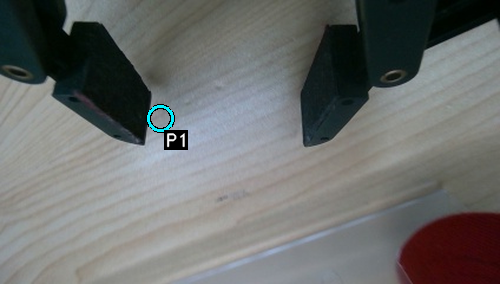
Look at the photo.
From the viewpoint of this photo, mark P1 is 0.17 m away.
